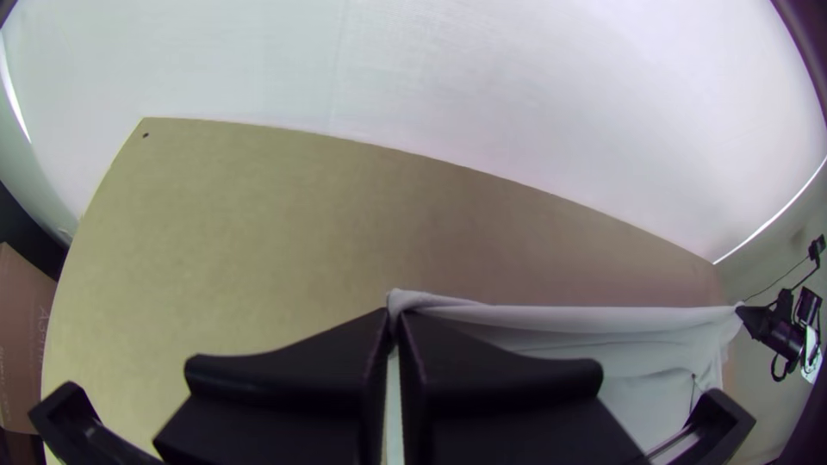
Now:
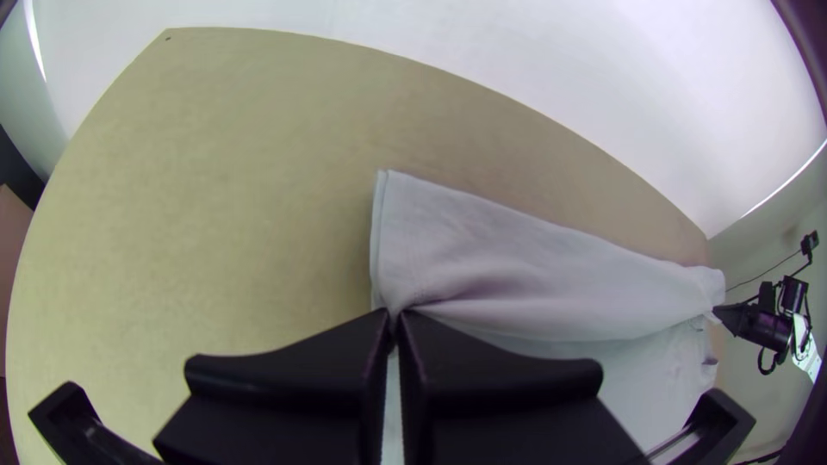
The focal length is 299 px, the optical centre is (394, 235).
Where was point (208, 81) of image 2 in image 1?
[203, 215]
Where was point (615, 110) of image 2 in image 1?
[644, 181]
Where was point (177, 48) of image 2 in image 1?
[161, 154]
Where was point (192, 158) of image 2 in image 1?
[206, 333]
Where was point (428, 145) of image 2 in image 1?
[463, 289]
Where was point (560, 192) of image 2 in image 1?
[591, 302]
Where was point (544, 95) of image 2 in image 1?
[575, 177]
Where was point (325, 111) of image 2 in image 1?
[346, 262]
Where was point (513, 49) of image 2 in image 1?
[548, 135]
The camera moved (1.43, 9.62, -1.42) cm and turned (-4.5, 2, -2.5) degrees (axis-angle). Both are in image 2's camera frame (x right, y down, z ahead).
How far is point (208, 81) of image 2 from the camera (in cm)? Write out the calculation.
Same point in image 1: (203, 215)
Lens distortion: too large to triangulate
Depth by eye: about 19.1 cm
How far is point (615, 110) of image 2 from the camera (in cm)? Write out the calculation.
Same point in image 1: (644, 181)
Lens distortion: too large to triangulate
Depth by eye: about 30.5 cm
